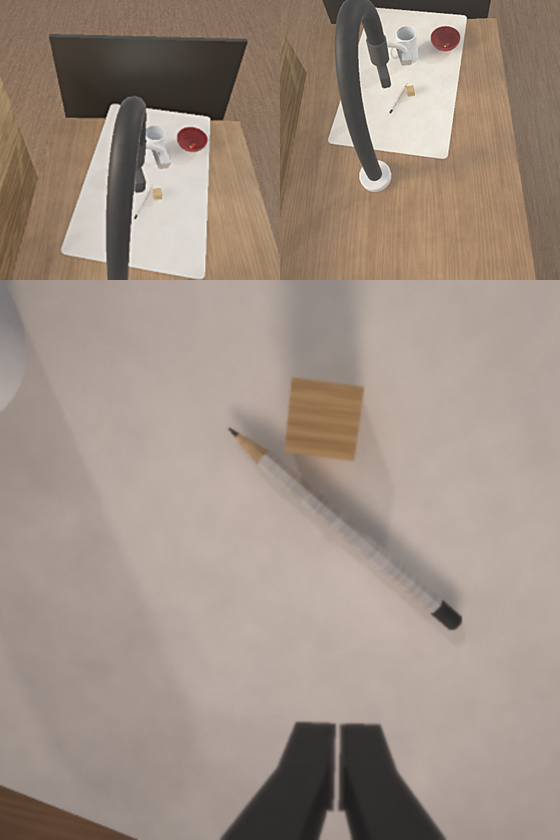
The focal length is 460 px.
Identify the one closer to the camera: the point at (x=442, y=523) or the cube at (x=323, y=418).
A. the cube at (x=323, y=418)
B. the point at (x=442, y=523)
A
Distance, the cube at (x=323, y=418) to the point at (x=416, y=367)?
A. 1 inch
B. 2 inches
C. 8 inches
D. 4 inches
B
I'd like the distance from the camera to the point at (x=467, y=286).
A. 12 inches
B. 6 inches
C. 23 inches
B
Please tell me the depth of the point at (x=319, y=605) as seen from the camera.
A. 4 inches
B. 8 inches
C. 2 inches
D. 1 inch
B
Quick one: depth of the point at (x=519, y=429)?
A. 7 inches
B. 3 inches
A
Estimate how far from the lens the point at (x=416, y=367) is.
A. 7 inches
B. 4 inches
A
